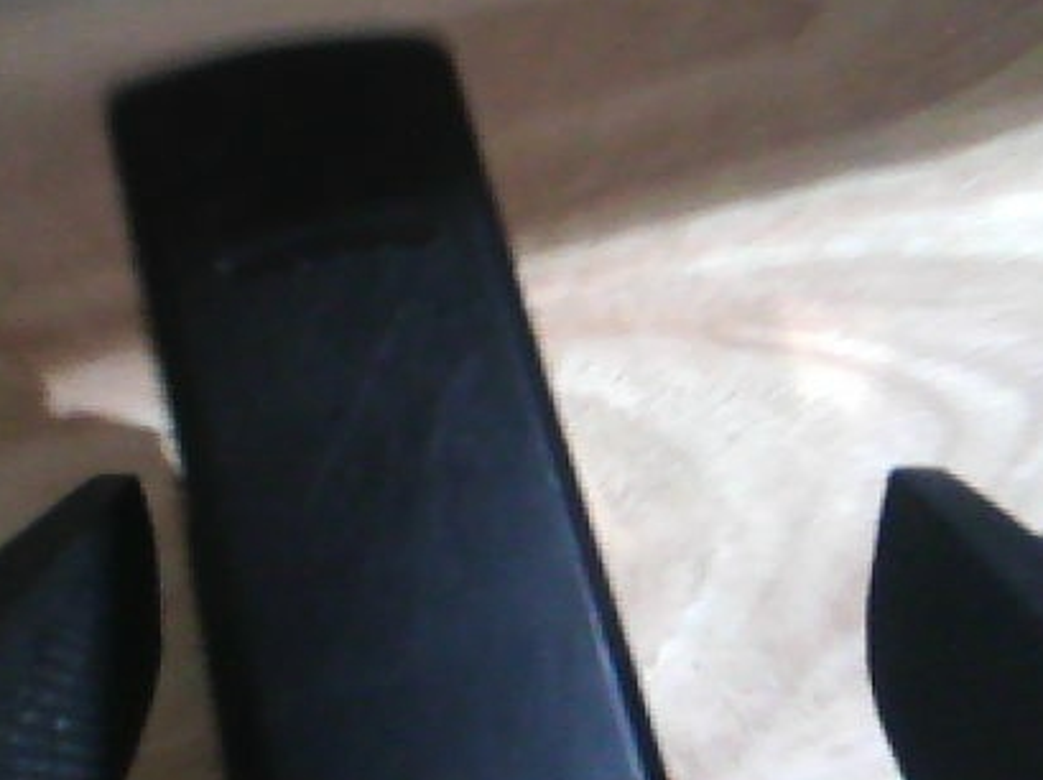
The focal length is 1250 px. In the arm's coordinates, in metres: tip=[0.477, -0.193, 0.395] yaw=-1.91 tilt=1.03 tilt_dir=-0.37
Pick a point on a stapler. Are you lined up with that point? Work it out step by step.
Stapler: pixel (371, 455)
Where the gripper would land if it went straight down: (515, 570)
Gap right in the picture ≈ -0.015 m
Gap up in the picture ≈ 0.012 m
Picture right, in the arm's axes = (cos(yaw), sin(yaw)) = (cos(-1.91), sin(-1.91)) = (-0.333, -0.943)
Picture up, in the arm's axes = (-sin(yaw), cos(yaw)) = (0.943, -0.333)
Move = gap right × picture right + gap up × picture up = -0.015 × (-0.333, -0.943) + 0.012 × (0.943, -0.333) = (0.016, 0.010) m
Goal = tip + move = (0.477, -0.193) + (0.016, 0.010) = (0.493, -0.183) m
Distance to move = √(0.016² + 0.010²) = 0.019 m
Lined up (within 0.02 m)? 0.019 < 0.02, so yes
